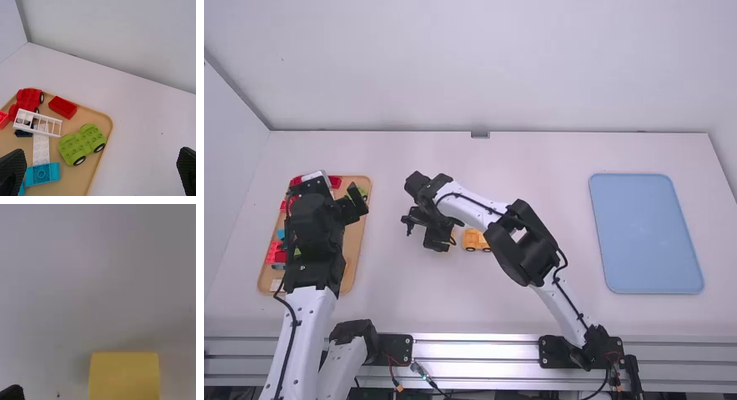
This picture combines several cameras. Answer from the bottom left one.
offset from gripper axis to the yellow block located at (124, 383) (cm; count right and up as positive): [-0.2, +0.8]
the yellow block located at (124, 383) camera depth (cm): 9.1
